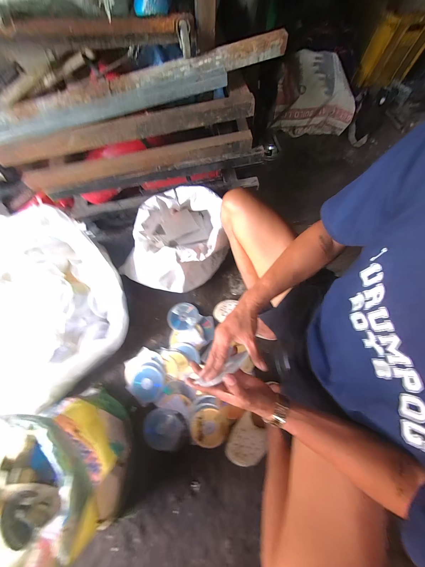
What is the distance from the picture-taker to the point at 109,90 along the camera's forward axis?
553 millimetres

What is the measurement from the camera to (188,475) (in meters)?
0.638

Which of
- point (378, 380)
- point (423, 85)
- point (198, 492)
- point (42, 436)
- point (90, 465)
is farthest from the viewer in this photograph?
point (423, 85)

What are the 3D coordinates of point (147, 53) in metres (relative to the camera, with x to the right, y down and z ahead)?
(-0.193, -0.686, 0.614)

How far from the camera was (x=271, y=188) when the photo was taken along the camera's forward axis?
104.9cm

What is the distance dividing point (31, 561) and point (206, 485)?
1.521 feet

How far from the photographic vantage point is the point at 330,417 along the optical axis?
0.371m

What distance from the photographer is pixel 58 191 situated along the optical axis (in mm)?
688

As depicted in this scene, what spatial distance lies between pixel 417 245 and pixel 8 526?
93.9 cm

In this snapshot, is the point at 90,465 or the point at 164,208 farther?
the point at 164,208

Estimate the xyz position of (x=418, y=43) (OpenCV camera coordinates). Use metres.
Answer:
(1.069, -1.243, 1.067)

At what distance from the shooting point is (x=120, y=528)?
0.594 metres

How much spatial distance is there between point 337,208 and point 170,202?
0.555 metres

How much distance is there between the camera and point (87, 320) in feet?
2.220

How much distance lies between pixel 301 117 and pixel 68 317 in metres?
1.366

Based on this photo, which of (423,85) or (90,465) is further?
(423,85)

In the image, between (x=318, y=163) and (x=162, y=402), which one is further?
(x=318, y=163)

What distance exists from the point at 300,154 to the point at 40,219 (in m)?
1.267

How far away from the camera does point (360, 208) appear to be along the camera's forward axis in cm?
30.5

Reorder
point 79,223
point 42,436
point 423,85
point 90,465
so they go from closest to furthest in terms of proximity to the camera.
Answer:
point 42,436 → point 90,465 → point 79,223 → point 423,85

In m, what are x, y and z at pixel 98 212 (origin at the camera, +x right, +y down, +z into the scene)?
(-0.430, -0.267, 0.777)

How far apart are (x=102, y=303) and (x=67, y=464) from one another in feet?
1.460

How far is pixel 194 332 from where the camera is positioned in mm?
799
